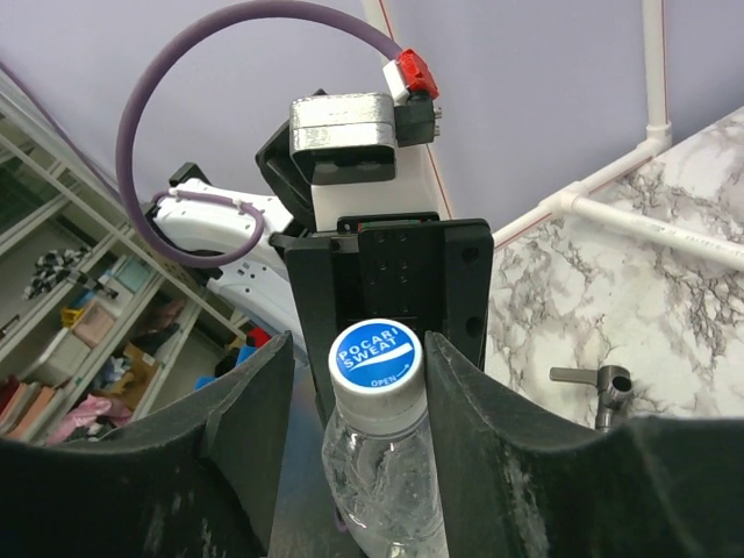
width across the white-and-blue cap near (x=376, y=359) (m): 0.026
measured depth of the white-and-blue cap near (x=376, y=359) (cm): 13.6
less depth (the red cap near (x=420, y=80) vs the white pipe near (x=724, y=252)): red cap
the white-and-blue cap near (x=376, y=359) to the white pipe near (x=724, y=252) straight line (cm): 48.5
